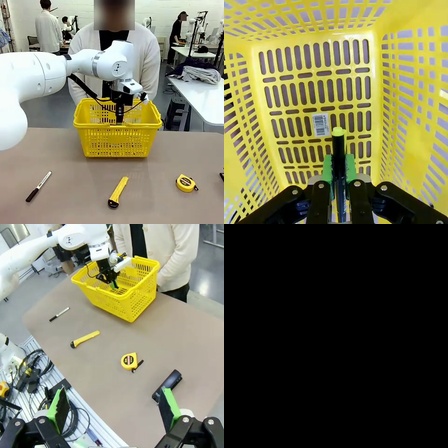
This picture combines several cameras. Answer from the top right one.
[request] Any idea how wide the barcode label at <321, 124> is?
[reply] 2 cm.
[request] Which of the barcode label at <321, 124> and the pen at <338, 145> is at the greater distance from the camera?
[reply] The barcode label.
